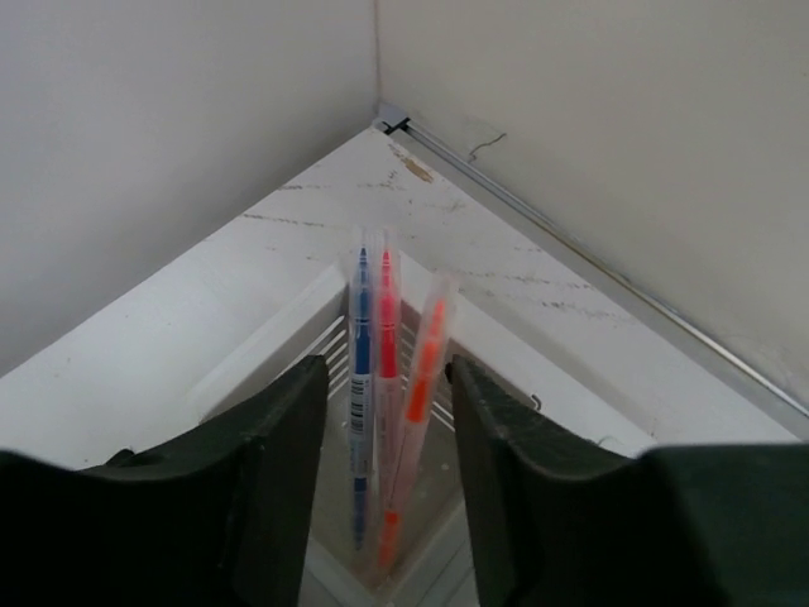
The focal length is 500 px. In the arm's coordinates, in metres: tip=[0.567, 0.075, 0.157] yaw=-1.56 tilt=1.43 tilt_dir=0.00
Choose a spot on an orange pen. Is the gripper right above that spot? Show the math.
Orange pen: at (439, 309)
Spot straight below the gripper: (383, 400)
Gap right in the image ≈ 0.017 m
Gap up in the image ≈ 0.024 m
Image right, in the arm's axes = (cos(yaw), sin(yaw)) = (cos(-1.56), sin(-1.56)) = (0.011, -1.000)
Image up, in the arm's axes = (-sin(yaw), cos(yaw)) = (1.000, 0.011)
Move = gap right × image right + gap up × image up = 0.017 × (0.011, -1.000) + 0.024 × (1.000, 0.011) = (0.024, -0.017) m
Target = tip + move = (0.567, 0.075) + (0.024, -0.017) = (0.591, 0.058) m
Length of the move = √(0.024² + (-0.017)²) = 0.029 m
Lined up (within 0.02 m)? 0.029 ≥ 0.02, so no
